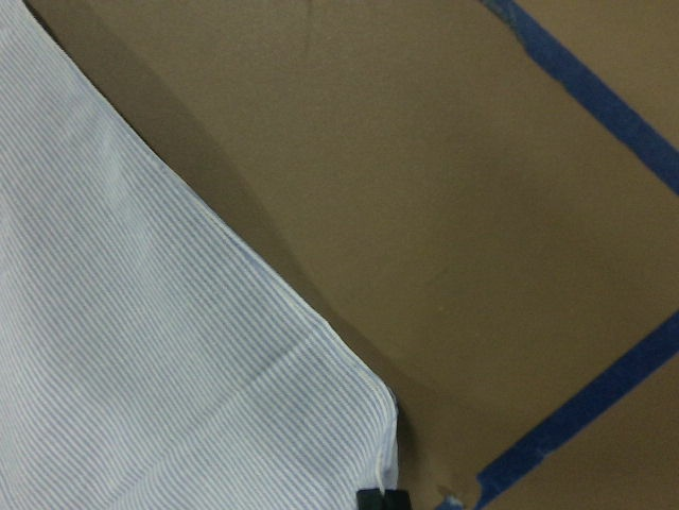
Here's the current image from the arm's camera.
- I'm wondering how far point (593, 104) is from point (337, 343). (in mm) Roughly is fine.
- About 122 mm
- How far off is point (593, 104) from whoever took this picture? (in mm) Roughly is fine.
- About 165 mm
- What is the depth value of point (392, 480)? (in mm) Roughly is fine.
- About 165 mm
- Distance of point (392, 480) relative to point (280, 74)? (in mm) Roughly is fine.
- About 154 mm
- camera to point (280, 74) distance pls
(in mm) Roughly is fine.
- About 191 mm
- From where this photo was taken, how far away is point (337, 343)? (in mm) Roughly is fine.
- About 183 mm
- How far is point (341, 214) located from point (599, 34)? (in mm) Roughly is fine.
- About 107 mm
